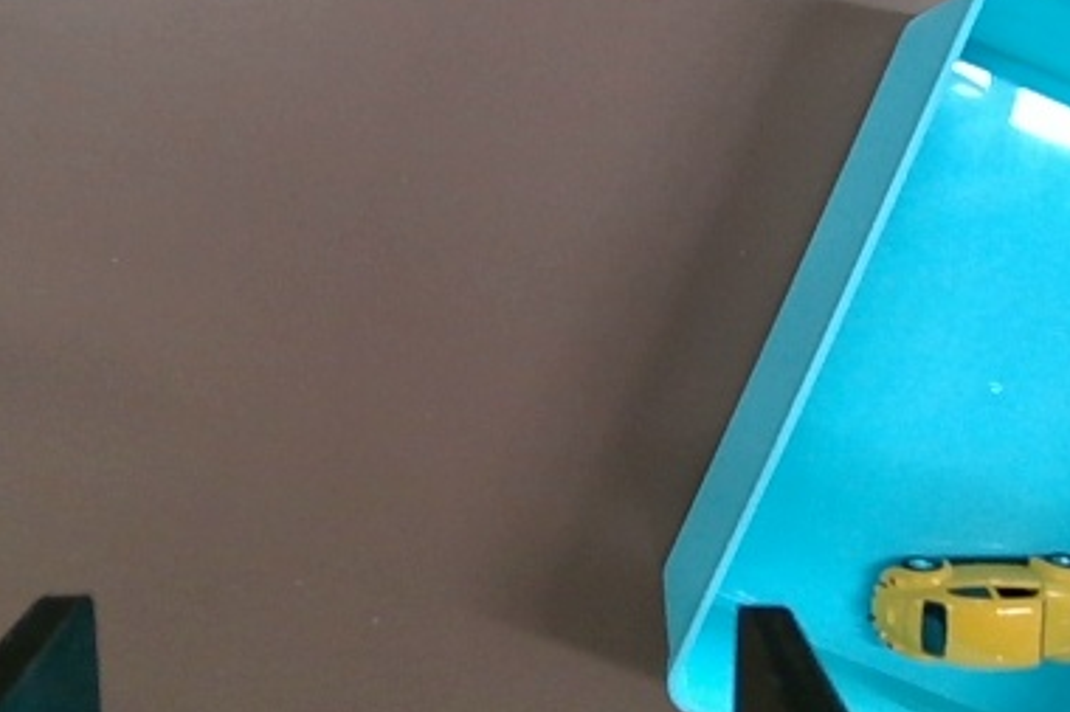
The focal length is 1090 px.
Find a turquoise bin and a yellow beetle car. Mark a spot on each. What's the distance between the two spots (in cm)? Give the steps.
Turquoise bin: pixel (798, 372), depth ≈ 43.7 cm
Yellow beetle car: pixel (984, 612), depth ≈ 49.9 cm
Difference across the image ≈ 15.8 cm
Depth difference = 49.9 - 43.7 = 6.2 cm
Total distance = √(difference across the image² + depth difference²) = √(15.8² + 6.2²) = 17.0 cm
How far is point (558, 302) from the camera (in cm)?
52.0
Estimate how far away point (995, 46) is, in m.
0.495
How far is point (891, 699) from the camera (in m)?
0.522
